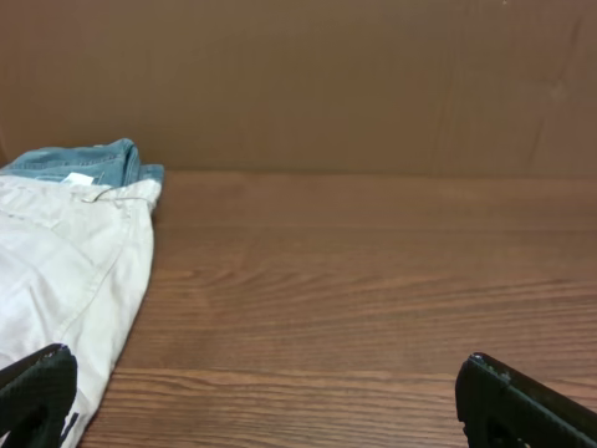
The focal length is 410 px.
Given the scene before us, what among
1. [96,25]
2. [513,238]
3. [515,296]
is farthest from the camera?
[96,25]

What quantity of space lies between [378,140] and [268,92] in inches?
6.98

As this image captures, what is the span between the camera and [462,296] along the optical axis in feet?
1.282

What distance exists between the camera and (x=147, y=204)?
0.439 metres

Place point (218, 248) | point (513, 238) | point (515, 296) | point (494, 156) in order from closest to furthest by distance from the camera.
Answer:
point (515, 296) < point (218, 248) < point (513, 238) < point (494, 156)

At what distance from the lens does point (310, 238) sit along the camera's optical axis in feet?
1.541

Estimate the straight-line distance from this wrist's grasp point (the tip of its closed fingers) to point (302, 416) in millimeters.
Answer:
200

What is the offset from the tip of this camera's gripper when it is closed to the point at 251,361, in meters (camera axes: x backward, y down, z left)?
(-0.214, 0.072, 0.029)

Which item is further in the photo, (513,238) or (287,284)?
(513,238)

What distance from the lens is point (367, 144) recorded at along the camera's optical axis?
0.614 m

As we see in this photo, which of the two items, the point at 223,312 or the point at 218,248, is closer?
the point at 223,312

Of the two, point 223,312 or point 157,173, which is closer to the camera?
point 223,312

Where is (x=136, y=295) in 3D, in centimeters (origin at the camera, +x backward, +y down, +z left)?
(-35.5, 6.5, 14.7)

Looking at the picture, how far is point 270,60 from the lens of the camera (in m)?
0.553

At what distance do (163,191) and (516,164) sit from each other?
52.8 cm

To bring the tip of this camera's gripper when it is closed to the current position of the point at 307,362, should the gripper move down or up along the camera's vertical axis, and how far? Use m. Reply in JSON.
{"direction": "down", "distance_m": 0.073}

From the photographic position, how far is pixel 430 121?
23.49 inches

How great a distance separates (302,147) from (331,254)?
0.231m

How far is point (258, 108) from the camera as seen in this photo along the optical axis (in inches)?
23.10

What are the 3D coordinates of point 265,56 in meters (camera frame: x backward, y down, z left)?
(-0.550, -0.229, 0.046)

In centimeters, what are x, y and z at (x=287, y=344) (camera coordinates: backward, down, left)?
(-32.7, 9.7, 0.9)

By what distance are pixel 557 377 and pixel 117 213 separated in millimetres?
424

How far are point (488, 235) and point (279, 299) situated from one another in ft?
0.898

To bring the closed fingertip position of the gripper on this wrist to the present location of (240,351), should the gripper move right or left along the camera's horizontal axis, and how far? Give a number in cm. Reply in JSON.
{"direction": "left", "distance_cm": 3.9}

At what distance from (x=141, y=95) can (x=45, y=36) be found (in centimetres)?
14.8

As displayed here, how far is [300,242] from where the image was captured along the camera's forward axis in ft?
1.520

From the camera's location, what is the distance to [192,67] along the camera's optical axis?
557mm
